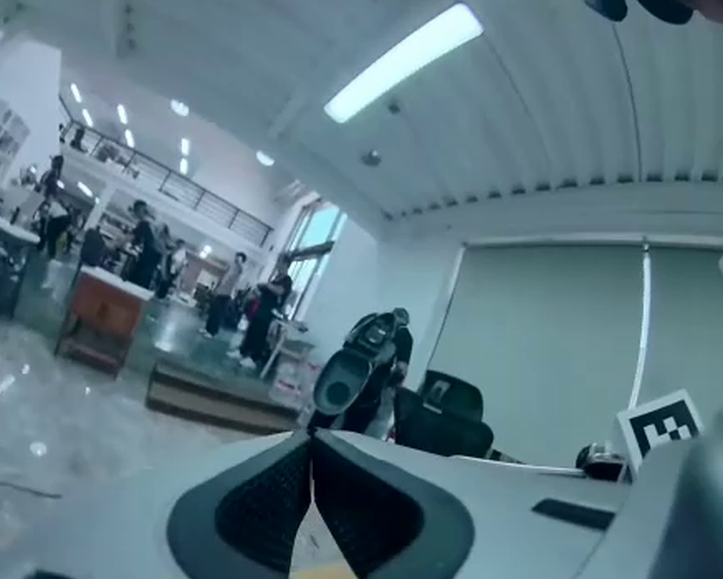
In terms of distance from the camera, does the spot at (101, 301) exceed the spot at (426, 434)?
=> yes
